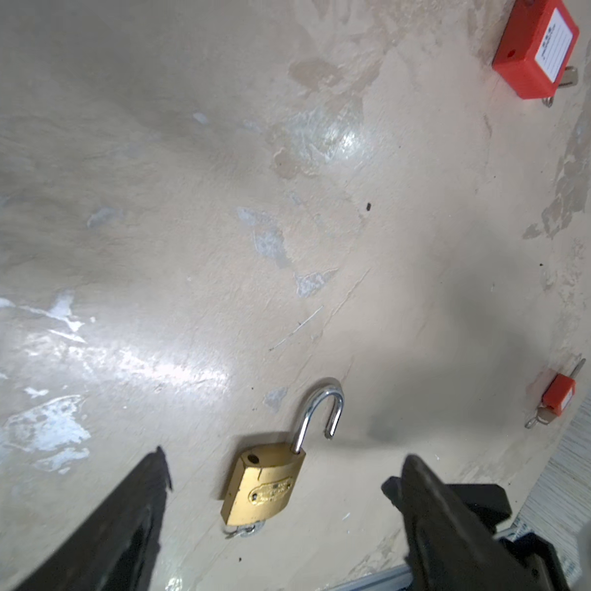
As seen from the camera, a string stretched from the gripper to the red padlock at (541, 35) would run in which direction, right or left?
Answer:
right
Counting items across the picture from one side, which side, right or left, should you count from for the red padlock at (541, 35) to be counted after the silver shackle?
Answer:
left
